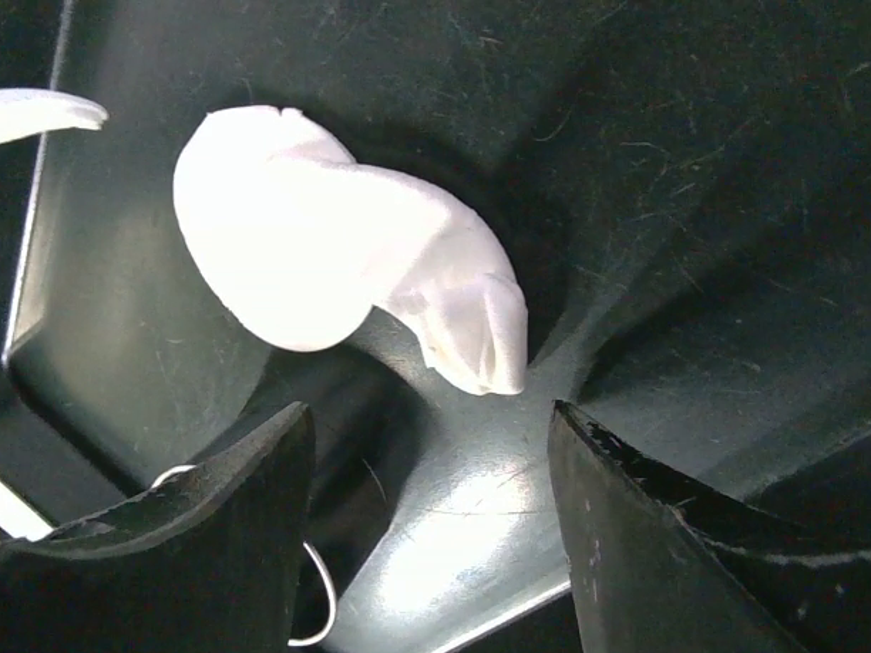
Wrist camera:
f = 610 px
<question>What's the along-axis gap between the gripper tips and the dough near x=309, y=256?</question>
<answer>about 36 mm</answer>
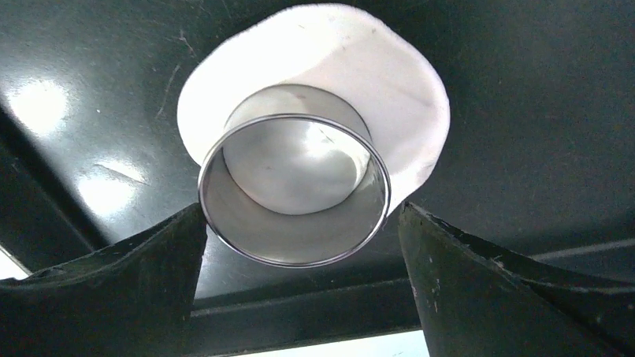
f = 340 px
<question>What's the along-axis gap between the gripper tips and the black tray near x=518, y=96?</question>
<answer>about 30 mm</answer>
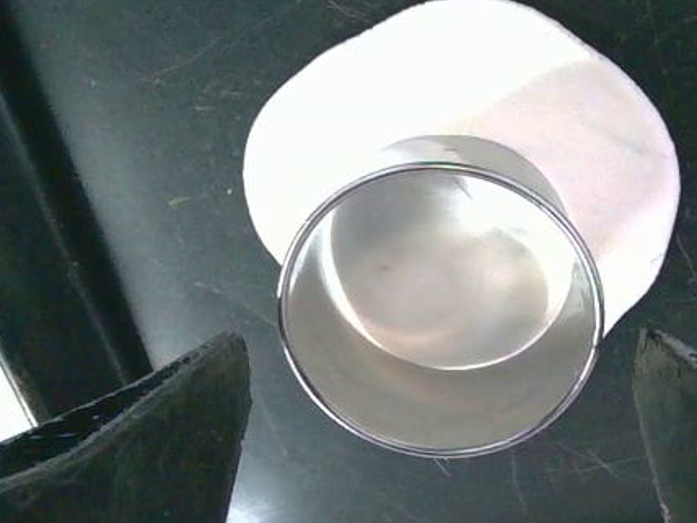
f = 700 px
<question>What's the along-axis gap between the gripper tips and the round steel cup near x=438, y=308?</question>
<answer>about 27 mm</answer>
